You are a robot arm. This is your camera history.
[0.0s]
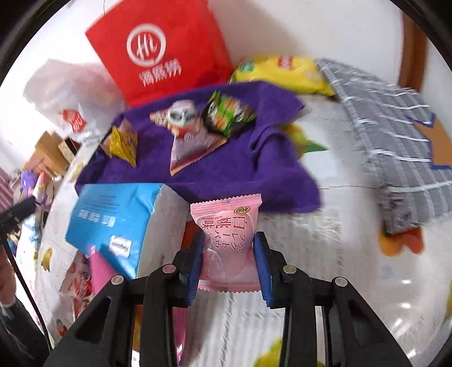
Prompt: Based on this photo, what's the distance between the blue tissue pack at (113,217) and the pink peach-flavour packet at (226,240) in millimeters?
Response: 104

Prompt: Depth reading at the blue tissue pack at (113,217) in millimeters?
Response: 130

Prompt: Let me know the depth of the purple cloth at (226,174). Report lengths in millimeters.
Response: 195

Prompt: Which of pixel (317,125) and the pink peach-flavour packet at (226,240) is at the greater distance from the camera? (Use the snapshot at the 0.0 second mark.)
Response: pixel (317,125)

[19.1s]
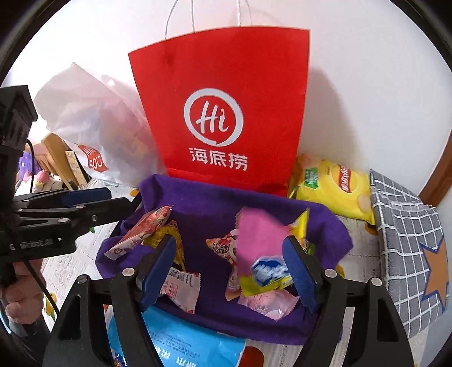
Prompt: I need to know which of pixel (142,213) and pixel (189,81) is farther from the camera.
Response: pixel (142,213)

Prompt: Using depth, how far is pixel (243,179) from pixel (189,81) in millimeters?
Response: 165

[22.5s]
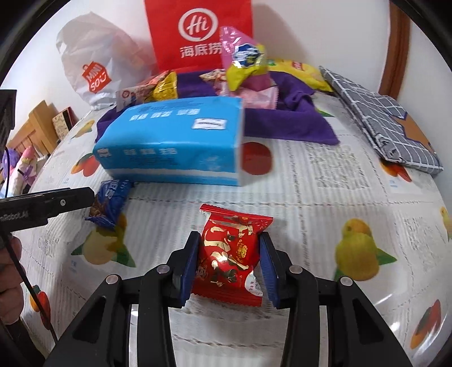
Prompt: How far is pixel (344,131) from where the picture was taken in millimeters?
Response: 218

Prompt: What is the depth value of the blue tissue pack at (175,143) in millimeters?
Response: 129

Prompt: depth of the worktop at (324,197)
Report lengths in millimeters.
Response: 156

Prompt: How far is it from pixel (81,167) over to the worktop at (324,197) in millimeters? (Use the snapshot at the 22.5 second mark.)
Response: 349

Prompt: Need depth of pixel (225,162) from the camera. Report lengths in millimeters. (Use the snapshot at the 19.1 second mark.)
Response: 259

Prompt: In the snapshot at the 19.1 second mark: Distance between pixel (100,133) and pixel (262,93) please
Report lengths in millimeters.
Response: 270

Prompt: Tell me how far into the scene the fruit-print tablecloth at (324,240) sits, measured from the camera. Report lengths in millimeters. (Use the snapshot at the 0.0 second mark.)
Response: 136

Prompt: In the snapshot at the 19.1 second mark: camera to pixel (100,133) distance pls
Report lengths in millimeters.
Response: 231

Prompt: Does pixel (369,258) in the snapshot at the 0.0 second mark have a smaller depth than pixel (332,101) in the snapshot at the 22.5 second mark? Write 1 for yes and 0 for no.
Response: 1

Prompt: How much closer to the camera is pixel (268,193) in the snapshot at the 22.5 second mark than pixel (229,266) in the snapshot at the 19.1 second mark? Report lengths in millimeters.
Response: 68

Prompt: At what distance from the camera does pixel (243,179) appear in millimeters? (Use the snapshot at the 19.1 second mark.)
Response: 270

